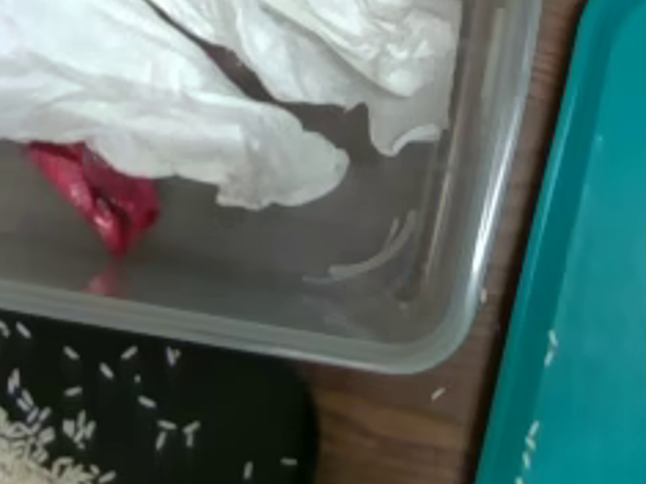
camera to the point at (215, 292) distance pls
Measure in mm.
around 325 millimetres
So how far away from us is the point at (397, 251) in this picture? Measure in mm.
around 330 millimetres
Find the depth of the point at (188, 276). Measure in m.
around 0.337 metres
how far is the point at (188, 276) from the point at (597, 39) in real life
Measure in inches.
around 6.9 inches
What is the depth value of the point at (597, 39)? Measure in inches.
around 12.6 inches
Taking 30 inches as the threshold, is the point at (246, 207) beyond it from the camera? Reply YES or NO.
NO
